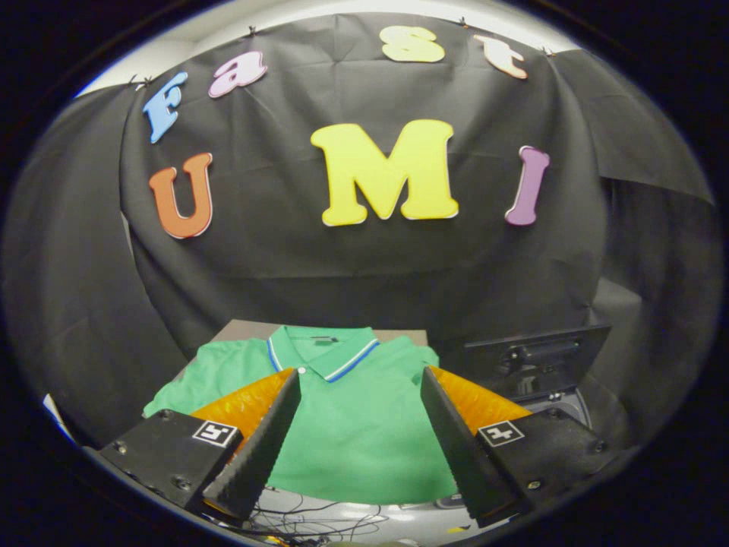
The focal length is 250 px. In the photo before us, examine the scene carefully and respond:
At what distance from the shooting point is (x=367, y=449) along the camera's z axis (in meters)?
0.175

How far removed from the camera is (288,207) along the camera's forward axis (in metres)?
0.631

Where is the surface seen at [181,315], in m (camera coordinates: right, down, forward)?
(-0.794, 0.206, 0.827)

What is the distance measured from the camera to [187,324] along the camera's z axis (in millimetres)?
844

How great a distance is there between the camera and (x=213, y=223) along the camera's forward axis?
0.661 metres

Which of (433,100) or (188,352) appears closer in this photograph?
(433,100)

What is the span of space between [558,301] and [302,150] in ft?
3.417

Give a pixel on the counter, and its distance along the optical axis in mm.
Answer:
(244, 331), 406 mm

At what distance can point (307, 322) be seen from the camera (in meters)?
0.812

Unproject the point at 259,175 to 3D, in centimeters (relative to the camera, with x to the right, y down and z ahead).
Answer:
(-29.6, -31.9, 59.1)

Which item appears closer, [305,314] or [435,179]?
[435,179]

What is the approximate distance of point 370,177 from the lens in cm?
57.2

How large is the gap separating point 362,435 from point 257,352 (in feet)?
0.658

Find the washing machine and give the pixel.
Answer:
(556,399)

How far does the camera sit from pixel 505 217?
25.06 inches

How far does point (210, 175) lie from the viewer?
1.938 ft

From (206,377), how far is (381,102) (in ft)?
2.506

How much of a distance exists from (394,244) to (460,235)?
0.198m

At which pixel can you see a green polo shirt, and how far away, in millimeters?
[351, 425], 203 millimeters

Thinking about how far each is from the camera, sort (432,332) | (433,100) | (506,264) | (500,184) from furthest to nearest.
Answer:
(432,332) → (506,264) → (500,184) → (433,100)
